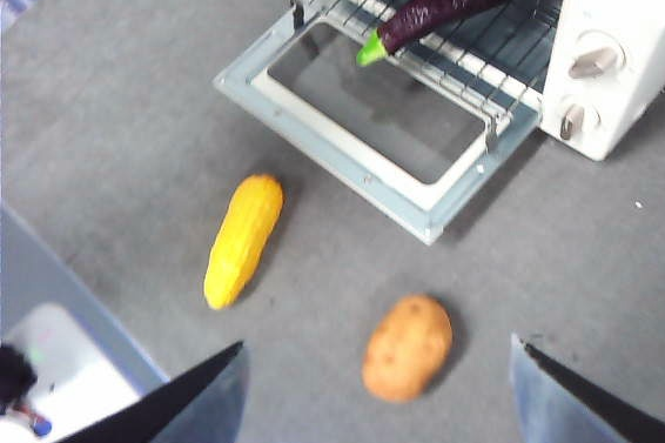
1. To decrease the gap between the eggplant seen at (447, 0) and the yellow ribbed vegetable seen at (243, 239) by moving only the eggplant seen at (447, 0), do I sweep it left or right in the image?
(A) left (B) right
(A) left
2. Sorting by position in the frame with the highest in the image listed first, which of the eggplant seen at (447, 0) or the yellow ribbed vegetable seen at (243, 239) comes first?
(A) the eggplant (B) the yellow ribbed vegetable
(A) the eggplant
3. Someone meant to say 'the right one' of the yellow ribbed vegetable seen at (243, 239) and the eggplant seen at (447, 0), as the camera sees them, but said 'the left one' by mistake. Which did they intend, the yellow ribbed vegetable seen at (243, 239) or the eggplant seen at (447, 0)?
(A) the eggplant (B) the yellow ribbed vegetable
(A) the eggplant
